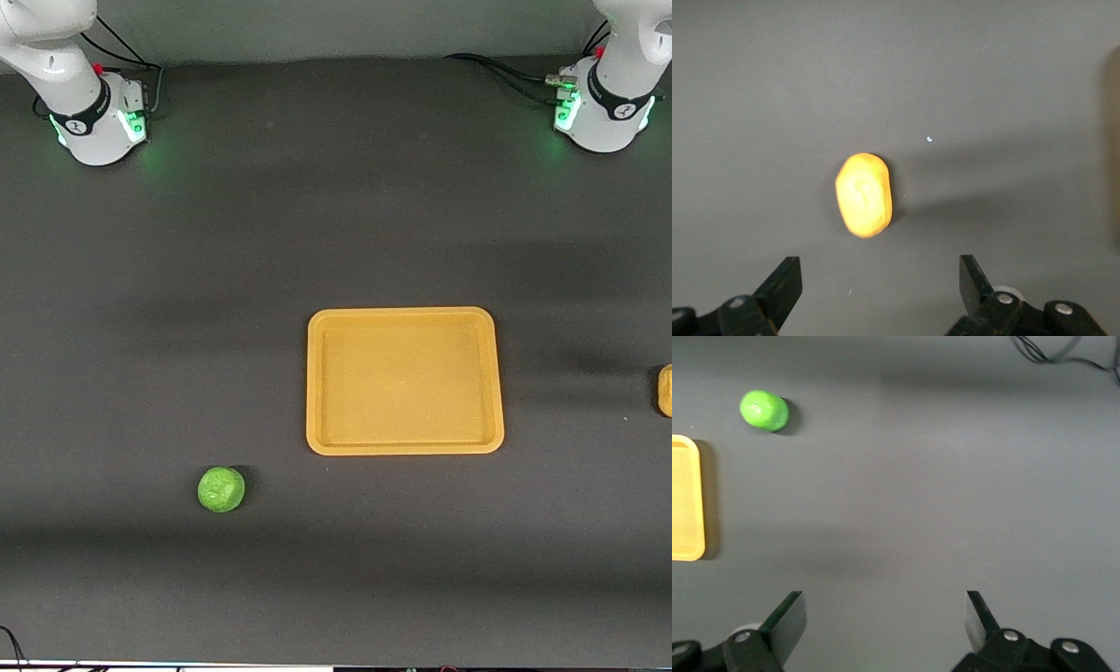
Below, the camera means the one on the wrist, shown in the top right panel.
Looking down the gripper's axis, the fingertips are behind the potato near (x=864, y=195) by 4.5 in.
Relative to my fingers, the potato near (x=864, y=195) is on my left.
